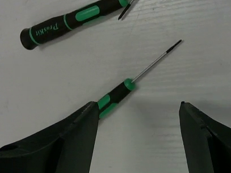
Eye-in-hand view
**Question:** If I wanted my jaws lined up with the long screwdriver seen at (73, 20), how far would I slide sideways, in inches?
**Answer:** 2.0 in to the left

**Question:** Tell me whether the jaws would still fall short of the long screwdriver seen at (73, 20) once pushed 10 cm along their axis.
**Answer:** no

